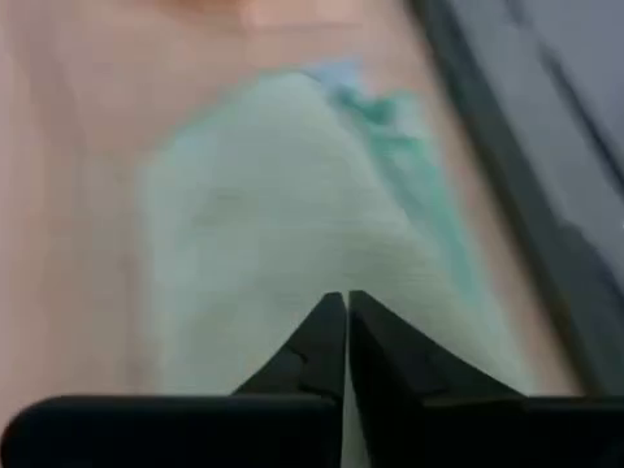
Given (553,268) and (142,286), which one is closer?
(142,286)

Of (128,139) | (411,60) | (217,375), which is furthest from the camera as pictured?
(411,60)

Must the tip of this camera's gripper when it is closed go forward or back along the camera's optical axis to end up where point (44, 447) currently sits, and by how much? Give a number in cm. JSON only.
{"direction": "back", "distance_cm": 7.4}

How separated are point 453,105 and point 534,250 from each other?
100 millimetres

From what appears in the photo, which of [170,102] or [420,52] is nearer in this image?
[170,102]

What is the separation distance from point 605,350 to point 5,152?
12.89 inches

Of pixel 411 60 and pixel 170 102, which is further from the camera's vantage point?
pixel 411 60

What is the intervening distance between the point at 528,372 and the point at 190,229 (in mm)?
172

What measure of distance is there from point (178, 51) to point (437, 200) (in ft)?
0.577

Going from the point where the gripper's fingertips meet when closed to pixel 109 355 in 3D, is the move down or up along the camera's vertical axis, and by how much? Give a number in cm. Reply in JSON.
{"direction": "down", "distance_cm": 3.3}

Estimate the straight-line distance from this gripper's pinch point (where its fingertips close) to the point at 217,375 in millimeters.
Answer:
83

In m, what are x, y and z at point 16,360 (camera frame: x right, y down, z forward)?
(-0.125, 0.053, 0.173)

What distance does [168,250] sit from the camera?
0.186 metres

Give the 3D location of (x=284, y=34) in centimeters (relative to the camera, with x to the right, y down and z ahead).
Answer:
(-1.8, -12.7, 26.9)

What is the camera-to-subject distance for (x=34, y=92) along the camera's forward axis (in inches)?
8.84

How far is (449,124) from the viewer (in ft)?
0.849

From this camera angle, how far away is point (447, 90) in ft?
0.884

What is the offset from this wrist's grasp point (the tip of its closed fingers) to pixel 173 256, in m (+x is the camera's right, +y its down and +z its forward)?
(-0.069, -0.009, 0.073)

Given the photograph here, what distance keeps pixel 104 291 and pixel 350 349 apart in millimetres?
142

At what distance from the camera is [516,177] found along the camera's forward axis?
25.1cm

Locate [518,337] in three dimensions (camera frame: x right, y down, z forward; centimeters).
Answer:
(10.2, 5.1, 21.0)

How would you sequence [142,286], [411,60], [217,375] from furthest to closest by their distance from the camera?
1. [411,60]
2. [142,286]
3. [217,375]

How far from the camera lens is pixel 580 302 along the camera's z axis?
233mm

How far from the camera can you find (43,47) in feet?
0.779

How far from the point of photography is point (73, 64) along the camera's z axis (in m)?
0.236

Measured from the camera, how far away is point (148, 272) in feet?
0.643

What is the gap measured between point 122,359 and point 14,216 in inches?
3.49
